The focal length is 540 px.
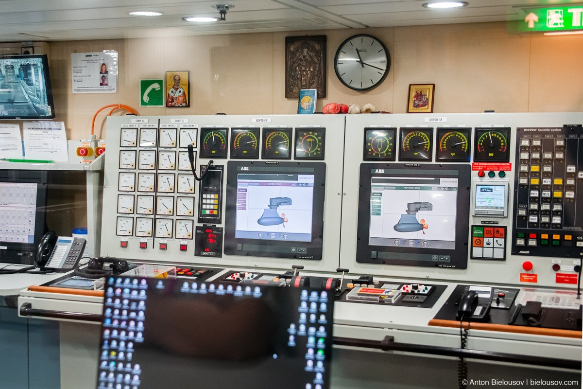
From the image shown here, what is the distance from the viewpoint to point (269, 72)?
9.14 ft

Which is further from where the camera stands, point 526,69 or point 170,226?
point 170,226

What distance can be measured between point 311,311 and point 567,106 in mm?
1652

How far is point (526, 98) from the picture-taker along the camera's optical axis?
7.98 feet

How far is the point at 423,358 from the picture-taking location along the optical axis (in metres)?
2.12

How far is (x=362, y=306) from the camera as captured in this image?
2195 mm

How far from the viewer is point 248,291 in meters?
1.16

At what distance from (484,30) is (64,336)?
95.2 inches

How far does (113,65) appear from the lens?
8.10 ft

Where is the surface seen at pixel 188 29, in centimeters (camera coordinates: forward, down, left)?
(240, -73, 45)

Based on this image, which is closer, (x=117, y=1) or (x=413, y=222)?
(x=117, y=1)

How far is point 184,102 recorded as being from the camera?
2.73 metres

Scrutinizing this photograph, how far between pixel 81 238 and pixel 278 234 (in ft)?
3.33

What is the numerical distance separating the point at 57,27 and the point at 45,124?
0.44 metres

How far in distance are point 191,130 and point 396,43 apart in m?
1.12

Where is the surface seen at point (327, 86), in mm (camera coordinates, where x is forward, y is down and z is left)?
(2824, -559, -188)

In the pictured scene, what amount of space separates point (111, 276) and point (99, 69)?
1513 mm

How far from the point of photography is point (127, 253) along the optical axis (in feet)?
9.20

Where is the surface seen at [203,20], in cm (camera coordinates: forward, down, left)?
(237, -76, 38)

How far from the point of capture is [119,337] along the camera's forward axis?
121cm

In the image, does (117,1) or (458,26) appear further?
(458,26)
